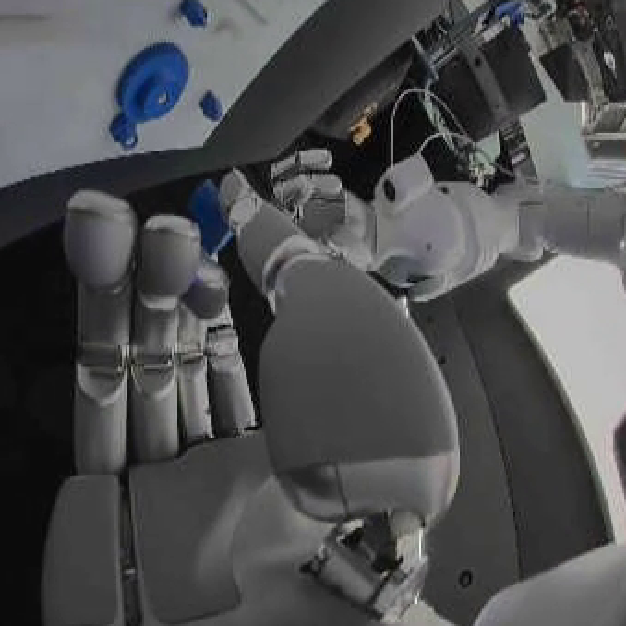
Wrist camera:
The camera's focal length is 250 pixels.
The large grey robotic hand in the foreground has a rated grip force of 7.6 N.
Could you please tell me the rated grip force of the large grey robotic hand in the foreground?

The rated grip force of that hand is 7.6 N.

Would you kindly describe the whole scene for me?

A large grey robotic hand fills much of the view, with another pale robotic hand and arm behind it. Several blue pieces lie on a pale surface at the upper left, and another blue piece is near the fingers. Cables and dark equipment can be seen in the background at the upper right.

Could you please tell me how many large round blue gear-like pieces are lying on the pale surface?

There is one large round blue gear-like piece on the pale surface.

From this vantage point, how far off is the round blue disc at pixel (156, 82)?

Along the camera's viewing axis, the round blue disc at pixel (156, 82) is 119 mm out.

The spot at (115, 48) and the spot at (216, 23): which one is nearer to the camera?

For the spot at (115, 48) versus the spot at (216, 23), closer to the camera is the spot at (115, 48).

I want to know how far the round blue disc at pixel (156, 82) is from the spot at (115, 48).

Going straight from the round blue disc at pixel (156, 82) to the spot at (115, 48) covers 37 mm.

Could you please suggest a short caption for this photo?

Robot hands near blue parts

